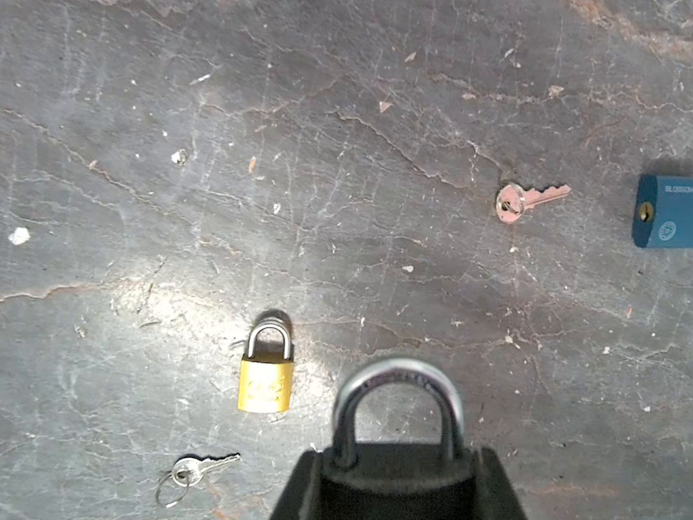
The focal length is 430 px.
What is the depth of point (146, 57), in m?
0.182
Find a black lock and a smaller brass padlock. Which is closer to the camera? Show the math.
Black lock: pixel (398, 491), depth ≈ 8.1 cm
Smaller brass padlock: pixel (264, 391), depth ≈ 20.9 cm
Depths: 8.1 < 20.9
Closer to the camera: black lock
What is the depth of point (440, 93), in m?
0.209
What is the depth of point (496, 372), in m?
0.245
